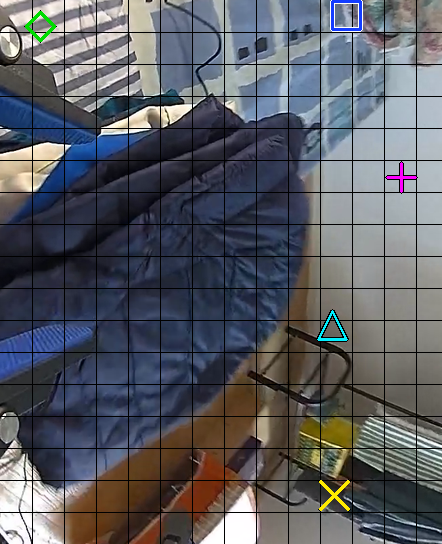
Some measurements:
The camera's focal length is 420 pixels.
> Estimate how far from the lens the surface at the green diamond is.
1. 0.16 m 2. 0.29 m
2.
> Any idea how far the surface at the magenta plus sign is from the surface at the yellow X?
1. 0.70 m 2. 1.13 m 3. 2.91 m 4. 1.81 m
4.
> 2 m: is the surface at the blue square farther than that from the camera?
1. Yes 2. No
2.
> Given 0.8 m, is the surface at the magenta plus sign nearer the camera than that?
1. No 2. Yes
1.
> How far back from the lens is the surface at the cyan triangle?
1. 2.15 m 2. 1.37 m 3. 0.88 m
1.
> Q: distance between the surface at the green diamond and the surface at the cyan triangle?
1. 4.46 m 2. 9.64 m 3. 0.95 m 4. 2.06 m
4.
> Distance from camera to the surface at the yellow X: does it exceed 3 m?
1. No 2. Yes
1.
